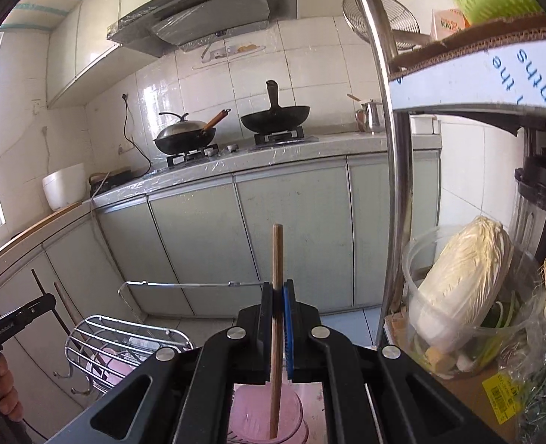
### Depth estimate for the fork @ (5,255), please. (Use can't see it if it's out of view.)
can't see it

### Does the photo show a metal shelf post?
Yes

